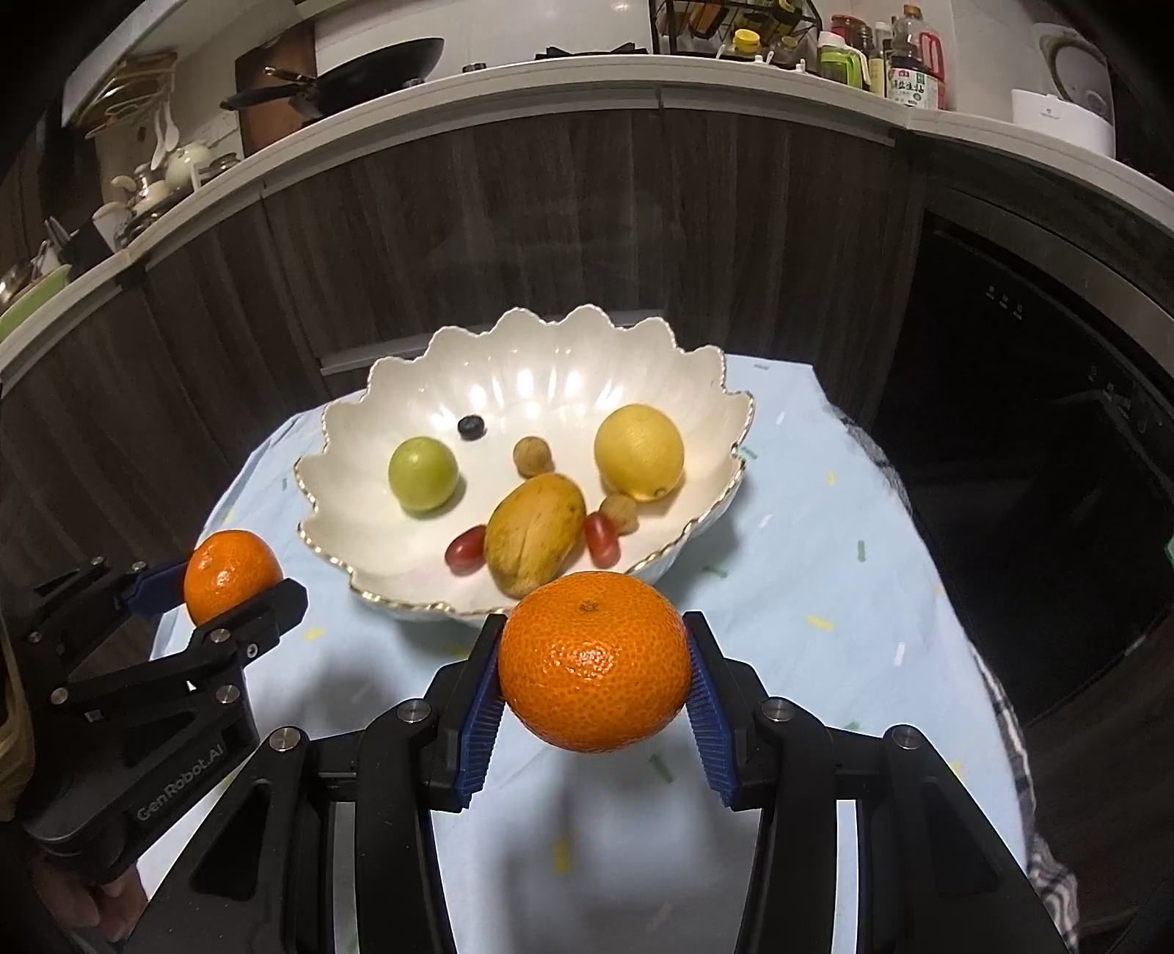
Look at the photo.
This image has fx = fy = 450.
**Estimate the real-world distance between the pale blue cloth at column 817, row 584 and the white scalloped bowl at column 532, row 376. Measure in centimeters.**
Estimated: 26.7 centimeters.

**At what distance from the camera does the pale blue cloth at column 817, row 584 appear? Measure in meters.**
It's roughly 0.229 meters from the lens.

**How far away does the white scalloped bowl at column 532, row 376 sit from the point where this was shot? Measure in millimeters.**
The depth is 361 millimeters.

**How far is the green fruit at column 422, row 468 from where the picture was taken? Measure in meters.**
It's roughly 0.267 meters from the lens.

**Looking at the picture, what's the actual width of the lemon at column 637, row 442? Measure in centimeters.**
Approximately 5.1 centimeters.

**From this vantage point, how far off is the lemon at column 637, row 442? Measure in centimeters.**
Depth: 25.1 centimeters.

